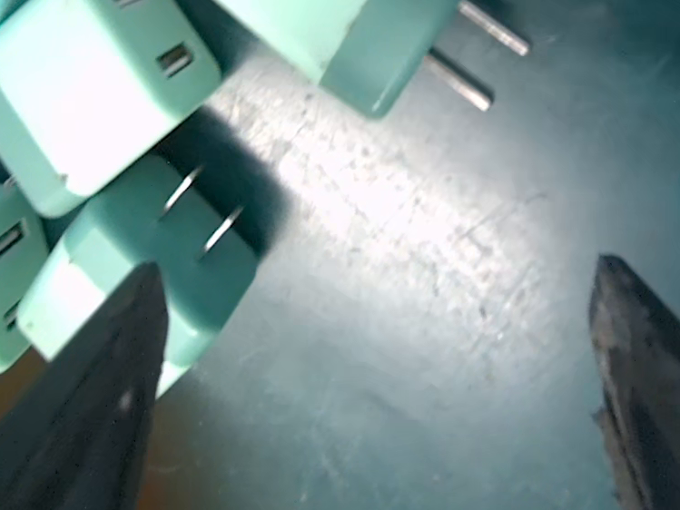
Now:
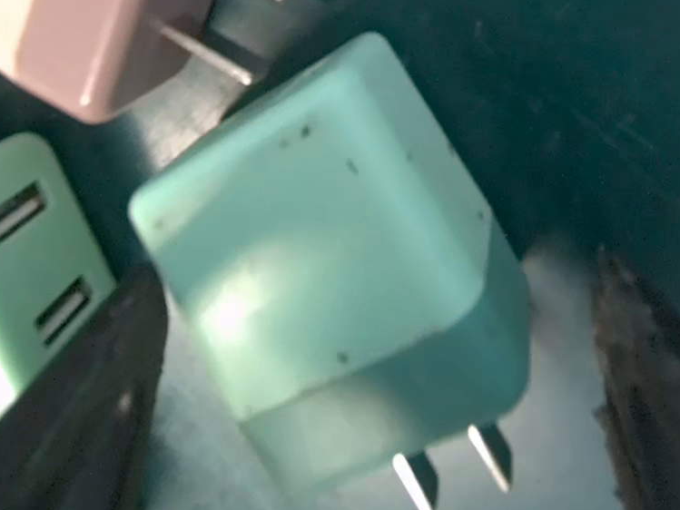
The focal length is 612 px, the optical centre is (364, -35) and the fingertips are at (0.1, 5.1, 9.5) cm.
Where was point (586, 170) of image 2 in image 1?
out of view
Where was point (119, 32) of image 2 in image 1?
out of view
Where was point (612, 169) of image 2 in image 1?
out of view
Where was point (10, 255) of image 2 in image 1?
[132, 17]
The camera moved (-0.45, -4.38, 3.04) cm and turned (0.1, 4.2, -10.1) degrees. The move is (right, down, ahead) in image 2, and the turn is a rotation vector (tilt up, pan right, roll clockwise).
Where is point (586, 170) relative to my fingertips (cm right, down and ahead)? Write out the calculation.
In image 1: out of view, so can't triangulate
Estimated depth ≈ 9.4 cm
Right of the camera ≈ 3.4 cm
Down from the camera ≈ 2.9 cm
Offset = (right, down, depth) − fingertips = (3.4, 2.9, 9.4) − (0.1, 5.1, 9.5) = (3.3, -2.2, -0.1) cm
Is that point where the fingertips would close? no
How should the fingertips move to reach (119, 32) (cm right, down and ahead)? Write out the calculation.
In image 1: out of view, so can't triangulate
Estimated depth ≈ 8.0 cm
Right of the camera = (x − centre x) × depth / focal length = (119 − 364) × 8.0 / 612 = -3.2 cm
Down from the camera = (y − centre y) × depth / focal length = (32 − (-35)) × 8.0 / 612 = 0.9 cm
Offset = (right, down, depth) − fingertips = (-3.2, 0.9, 8.0) − (0.1, 5.1, 9.5) = (-3.3, -4.2, -1.5) cm
Is that point where the fingertips would close? no
